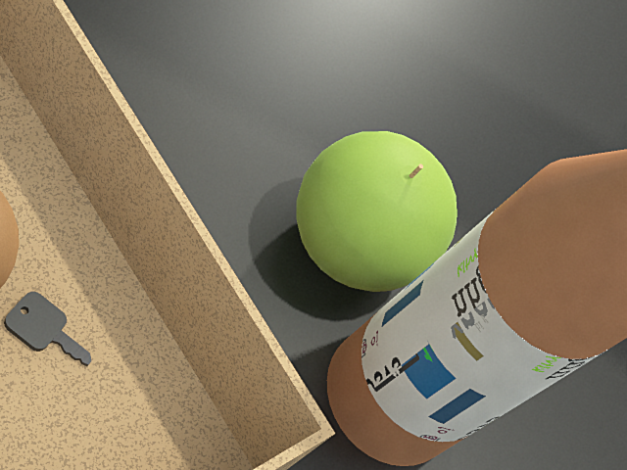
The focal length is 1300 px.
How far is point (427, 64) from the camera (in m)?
0.792
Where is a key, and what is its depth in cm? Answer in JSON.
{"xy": [43, 327], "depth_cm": 60.2}
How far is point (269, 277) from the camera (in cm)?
67.5
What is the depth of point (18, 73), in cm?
65.6
